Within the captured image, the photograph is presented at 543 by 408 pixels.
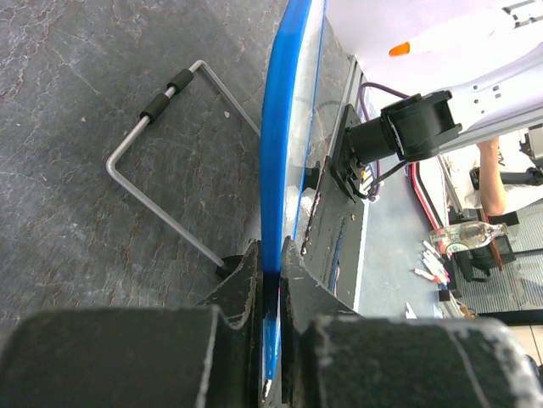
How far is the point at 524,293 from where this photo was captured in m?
3.38

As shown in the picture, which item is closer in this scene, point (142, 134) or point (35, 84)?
point (35, 84)

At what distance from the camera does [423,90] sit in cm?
77.6

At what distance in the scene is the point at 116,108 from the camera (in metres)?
0.21

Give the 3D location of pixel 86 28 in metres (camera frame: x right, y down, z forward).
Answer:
(-0.122, -0.113, 0.212)

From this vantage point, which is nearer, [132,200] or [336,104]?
[132,200]

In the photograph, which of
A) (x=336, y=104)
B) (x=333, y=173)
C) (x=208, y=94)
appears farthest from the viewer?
(x=336, y=104)

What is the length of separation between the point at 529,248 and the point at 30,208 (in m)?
4.10

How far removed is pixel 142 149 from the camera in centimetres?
22.3

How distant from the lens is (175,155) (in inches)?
9.63

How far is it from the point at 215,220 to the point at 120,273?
8.8cm

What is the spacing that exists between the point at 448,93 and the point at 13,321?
48.3 centimetres

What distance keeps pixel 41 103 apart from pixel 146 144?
6.3cm

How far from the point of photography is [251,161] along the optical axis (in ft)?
1.05

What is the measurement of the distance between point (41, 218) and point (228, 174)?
5.84 inches

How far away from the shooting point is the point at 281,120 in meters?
0.08

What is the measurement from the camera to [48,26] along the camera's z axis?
192 millimetres

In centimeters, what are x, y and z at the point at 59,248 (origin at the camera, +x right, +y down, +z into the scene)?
(-11.0, 2.2, 16.7)

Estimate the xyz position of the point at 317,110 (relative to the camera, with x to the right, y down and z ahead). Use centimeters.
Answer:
(6.0, -13.7, 48.7)

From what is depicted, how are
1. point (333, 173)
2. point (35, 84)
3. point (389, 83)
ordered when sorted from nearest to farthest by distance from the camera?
1. point (35, 84)
2. point (333, 173)
3. point (389, 83)

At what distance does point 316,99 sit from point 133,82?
1.040 ft

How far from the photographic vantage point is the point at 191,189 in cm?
24.9

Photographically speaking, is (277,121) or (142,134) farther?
(142,134)
